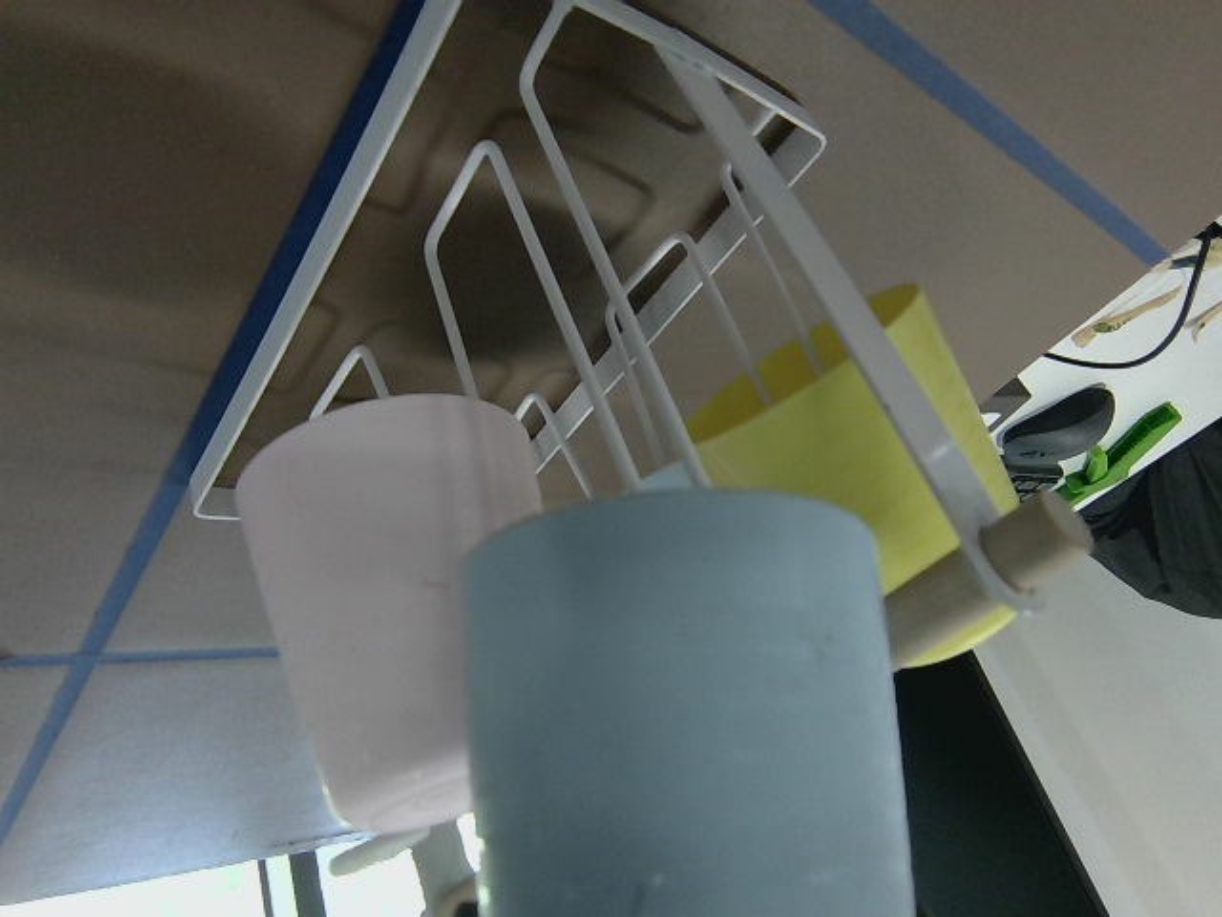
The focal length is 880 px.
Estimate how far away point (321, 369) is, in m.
0.304
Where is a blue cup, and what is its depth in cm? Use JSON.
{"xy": [684, 740], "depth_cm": 10.4}
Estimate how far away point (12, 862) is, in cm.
58.5
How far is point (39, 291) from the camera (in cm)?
24.4
